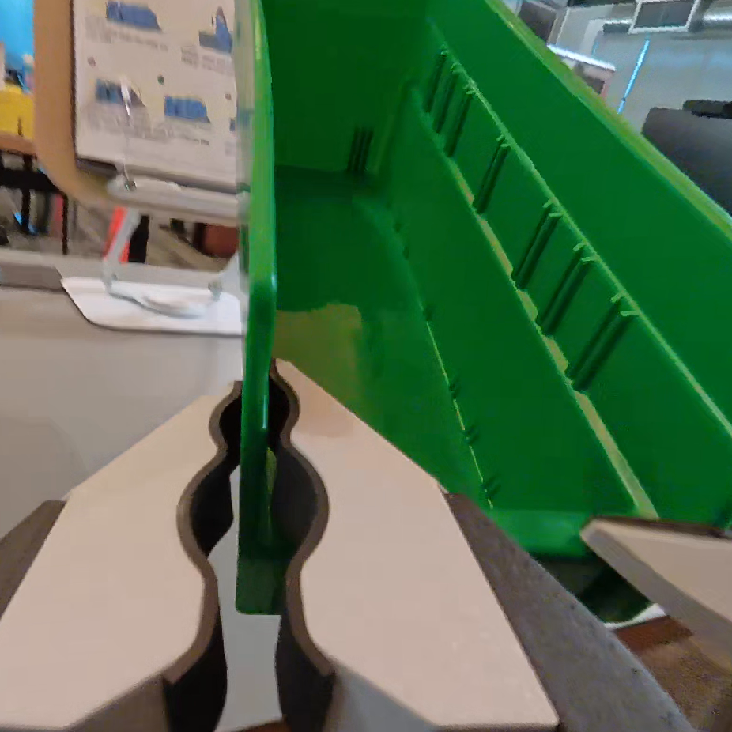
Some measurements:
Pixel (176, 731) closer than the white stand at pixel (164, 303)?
yes
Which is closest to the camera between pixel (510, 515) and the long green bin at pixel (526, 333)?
pixel (510, 515)
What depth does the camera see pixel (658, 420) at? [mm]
about 169 mm
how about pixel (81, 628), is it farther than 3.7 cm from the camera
yes
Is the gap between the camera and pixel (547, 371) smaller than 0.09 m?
no
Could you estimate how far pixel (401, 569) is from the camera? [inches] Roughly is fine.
about 3 in
